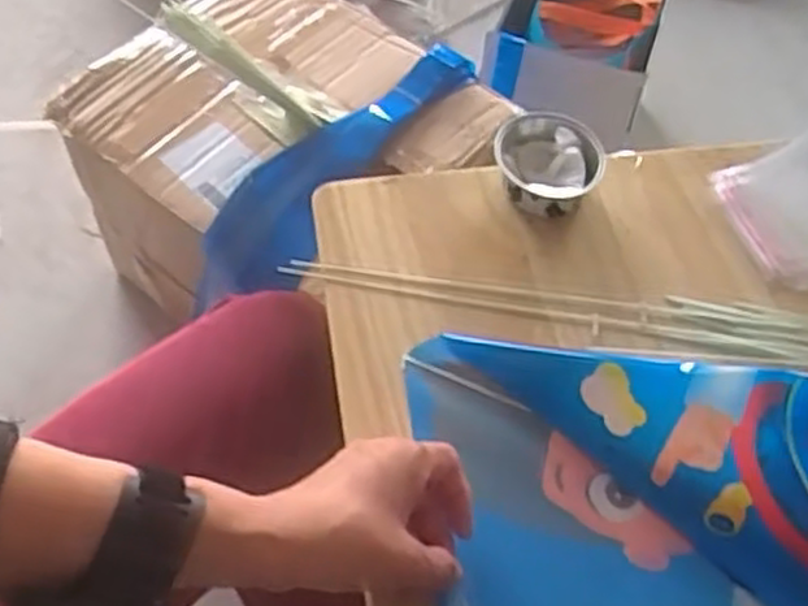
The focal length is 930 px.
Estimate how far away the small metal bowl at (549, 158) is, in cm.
71.1
